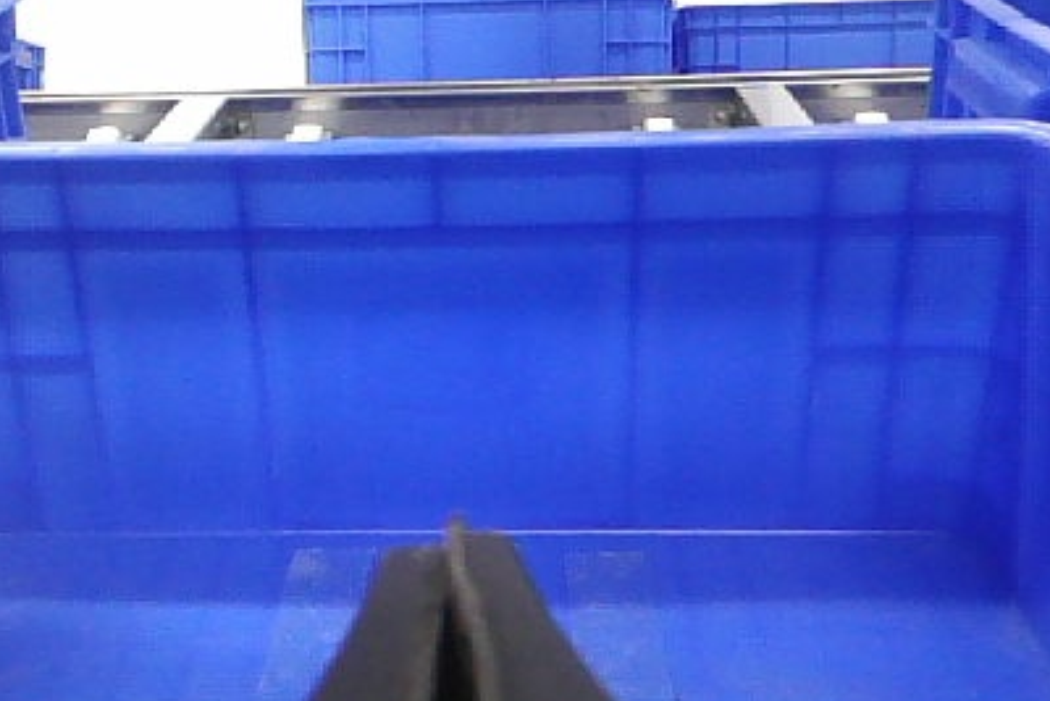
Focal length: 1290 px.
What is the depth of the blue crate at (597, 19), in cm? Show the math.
Physical size: about 42.2 cm
Opposite edges: (306, 31), (668, 21)
Apparent size = sqrt((668 - 306)^2 + (31 - 21)^2) = 362 px
Depth = focal length * physical size / apparent size = 1290 * 42.2 / 362 = 150.4 cm
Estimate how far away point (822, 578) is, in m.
0.47
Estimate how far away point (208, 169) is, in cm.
45.6
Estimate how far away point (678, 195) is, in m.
0.45
